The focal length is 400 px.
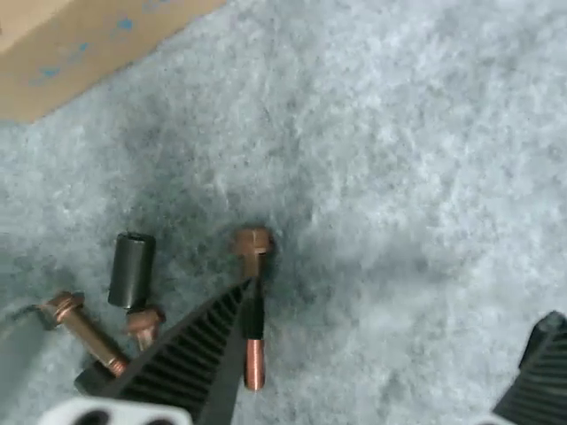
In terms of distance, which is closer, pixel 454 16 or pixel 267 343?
pixel 454 16

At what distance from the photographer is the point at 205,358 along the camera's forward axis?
93mm

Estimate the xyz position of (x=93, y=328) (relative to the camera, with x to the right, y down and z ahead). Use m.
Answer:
(-0.104, 0.060, 0.209)

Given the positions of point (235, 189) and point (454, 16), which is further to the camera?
point (235, 189)

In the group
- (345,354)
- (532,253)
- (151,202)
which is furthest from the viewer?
(151,202)

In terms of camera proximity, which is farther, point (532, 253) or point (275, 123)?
point (275, 123)

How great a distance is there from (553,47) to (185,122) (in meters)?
0.15

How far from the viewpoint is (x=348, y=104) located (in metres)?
0.16

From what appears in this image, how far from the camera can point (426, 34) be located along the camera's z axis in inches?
6.08

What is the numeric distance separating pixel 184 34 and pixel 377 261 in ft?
0.45

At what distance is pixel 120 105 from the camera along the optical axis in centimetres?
20.2

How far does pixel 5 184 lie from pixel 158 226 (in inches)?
4.10

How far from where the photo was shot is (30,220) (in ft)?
0.73

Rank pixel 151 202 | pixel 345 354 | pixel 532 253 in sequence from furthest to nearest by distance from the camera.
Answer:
pixel 151 202, pixel 345 354, pixel 532 253

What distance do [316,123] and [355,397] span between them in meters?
0.12

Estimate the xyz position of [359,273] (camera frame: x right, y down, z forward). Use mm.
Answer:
(28, 25, 167)

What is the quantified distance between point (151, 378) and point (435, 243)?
116 mm

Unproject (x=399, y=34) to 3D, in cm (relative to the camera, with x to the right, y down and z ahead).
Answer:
(4.2, -7.0, 15.7)

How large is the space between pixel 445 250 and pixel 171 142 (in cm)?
13.3

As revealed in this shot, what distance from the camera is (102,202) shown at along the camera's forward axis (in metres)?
0.21

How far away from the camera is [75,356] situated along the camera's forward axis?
218mm

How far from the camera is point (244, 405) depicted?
187 mm

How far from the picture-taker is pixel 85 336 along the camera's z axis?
0.672 feet
